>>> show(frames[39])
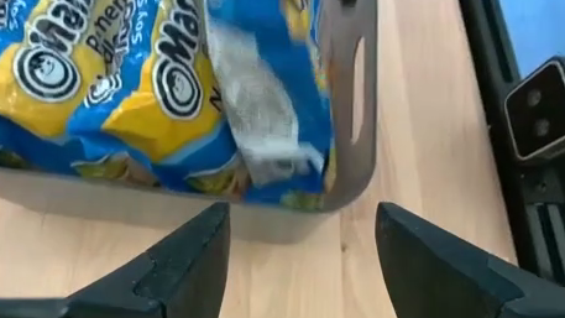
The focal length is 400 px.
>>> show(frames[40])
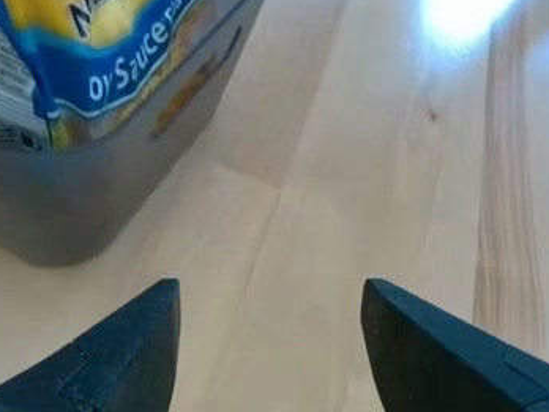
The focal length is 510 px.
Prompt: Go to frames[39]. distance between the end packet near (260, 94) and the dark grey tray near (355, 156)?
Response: 12.2 centimetres.

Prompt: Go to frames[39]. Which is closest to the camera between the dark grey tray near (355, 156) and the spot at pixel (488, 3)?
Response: The dark grey tray near (355, 156).

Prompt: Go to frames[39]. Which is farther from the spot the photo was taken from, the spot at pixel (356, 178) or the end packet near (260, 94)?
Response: The spot at pixel (356, 178).

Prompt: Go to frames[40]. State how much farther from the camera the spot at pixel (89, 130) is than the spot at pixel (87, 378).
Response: 7.6 centimetres.

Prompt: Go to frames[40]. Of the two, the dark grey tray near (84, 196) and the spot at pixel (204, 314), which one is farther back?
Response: The spot at pixel (204, 314).

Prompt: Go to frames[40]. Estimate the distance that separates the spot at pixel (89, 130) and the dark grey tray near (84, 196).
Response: 2.1 centimetres.

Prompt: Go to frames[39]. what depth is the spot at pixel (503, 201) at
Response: 23.7 centimetres.

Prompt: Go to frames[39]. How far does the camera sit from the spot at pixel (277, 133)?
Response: 13.3 centimetres.

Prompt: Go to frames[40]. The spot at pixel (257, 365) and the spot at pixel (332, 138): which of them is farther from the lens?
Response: The spot at pixel (332, 138).

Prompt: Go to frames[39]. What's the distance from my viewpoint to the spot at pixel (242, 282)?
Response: 20.5 centimetres.

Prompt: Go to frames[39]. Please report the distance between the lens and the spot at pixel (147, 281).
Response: 6.3 centimetres.

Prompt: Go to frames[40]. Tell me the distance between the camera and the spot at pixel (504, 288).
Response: 23.9 centimetres.

